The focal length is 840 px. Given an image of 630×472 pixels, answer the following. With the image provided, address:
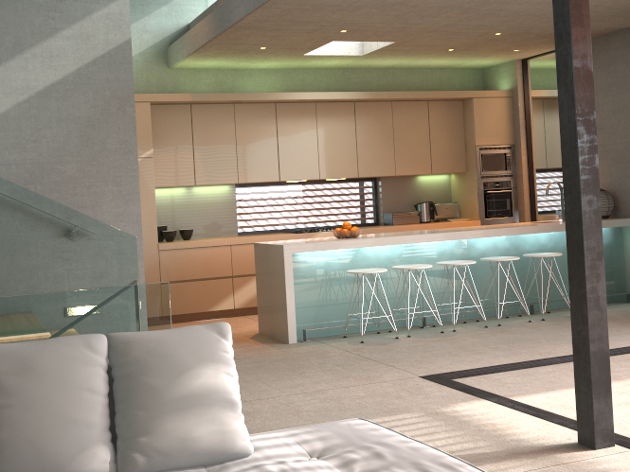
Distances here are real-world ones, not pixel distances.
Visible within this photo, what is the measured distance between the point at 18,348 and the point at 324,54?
7306 mm

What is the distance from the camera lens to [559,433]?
4544mm

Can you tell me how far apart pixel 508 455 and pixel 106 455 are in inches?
85.3

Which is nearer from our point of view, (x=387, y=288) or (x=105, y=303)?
(x=105, y=303)

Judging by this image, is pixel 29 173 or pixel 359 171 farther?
pixel 359 171

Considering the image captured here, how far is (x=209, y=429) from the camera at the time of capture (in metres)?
2.95

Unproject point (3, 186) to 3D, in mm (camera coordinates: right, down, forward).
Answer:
(-2042, -321, 5357)

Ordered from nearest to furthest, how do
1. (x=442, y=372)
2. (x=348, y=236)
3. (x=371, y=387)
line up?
1. (x=371, y=387)
2. (x=442, y=372)
3. (x=348, y=236)

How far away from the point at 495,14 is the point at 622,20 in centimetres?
161

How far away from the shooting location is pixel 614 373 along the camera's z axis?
5999 mm

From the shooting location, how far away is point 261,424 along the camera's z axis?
496 cm

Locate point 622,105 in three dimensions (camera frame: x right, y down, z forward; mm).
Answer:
(3346, -1431, 9314)

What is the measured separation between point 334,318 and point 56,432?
5.33 meters

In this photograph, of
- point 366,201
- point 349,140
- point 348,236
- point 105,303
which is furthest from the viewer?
point 366,201

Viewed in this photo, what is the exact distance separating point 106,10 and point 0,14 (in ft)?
2.84

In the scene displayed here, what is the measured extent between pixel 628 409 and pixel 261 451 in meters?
2.81

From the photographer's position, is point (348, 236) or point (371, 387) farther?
point (348, 236)

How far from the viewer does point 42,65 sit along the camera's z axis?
670cm

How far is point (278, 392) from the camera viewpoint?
5764 mm

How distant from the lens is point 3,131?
6587 mm

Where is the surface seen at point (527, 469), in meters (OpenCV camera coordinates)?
(0.97, 1.08, 3.99)

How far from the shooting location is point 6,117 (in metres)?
6.59

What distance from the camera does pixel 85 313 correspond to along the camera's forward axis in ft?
11.6
